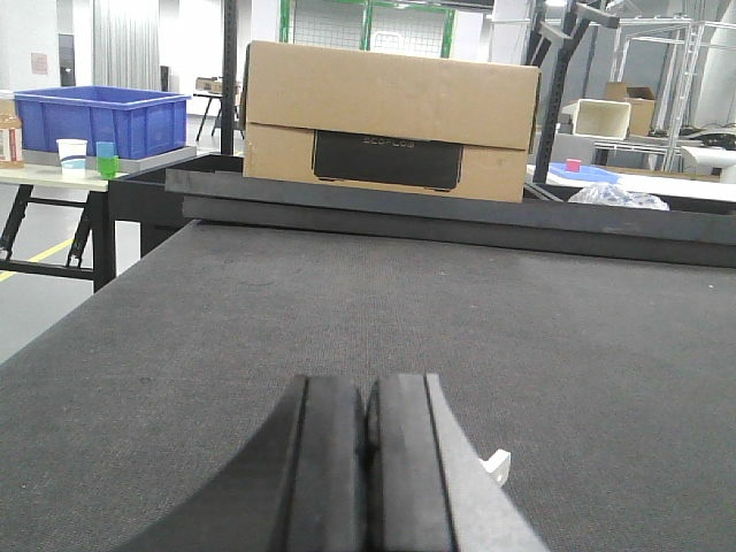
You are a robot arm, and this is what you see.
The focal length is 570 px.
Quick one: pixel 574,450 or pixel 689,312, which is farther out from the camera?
Checking pixel 689,312 against pixel 574,450, the farther from the camera turns out to be pixel 689,312.
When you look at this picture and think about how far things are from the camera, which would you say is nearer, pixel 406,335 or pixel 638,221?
Looking at pixel 406,335 and pixel 638,221, the camera sits closer to pixel 406,335.
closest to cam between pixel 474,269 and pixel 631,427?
Looking at pixel 474,269 and pixel 631,427, the camera sits closer to pixel 631,427.
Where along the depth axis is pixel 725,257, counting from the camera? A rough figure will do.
The scene depth at pixel 725,257 is 95 cm.
